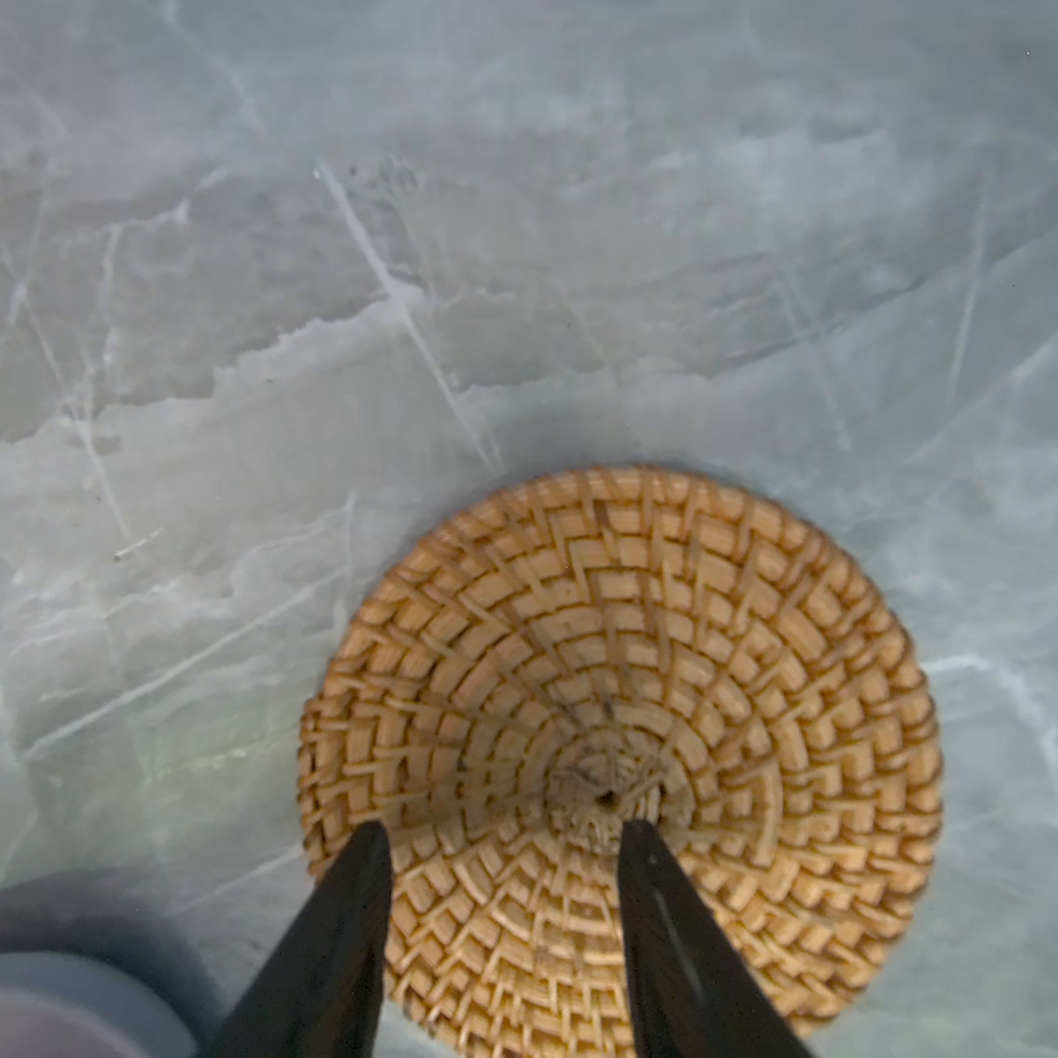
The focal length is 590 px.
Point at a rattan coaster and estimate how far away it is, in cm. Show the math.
Position in the image: (685, 643)
Opposite edges: (299, 804), (936, 718)
Span in pixels = √((936 − 299)² + (804 − 718)²) = 643 px
True span ≈ 10.8 cm
Depth = focal length × true span ÷ span in pixels = 590 × 10.8 ÷ 643 = 9.9 cm
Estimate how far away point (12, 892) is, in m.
0.116
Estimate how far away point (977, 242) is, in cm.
9.2
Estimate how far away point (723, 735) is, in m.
0.101
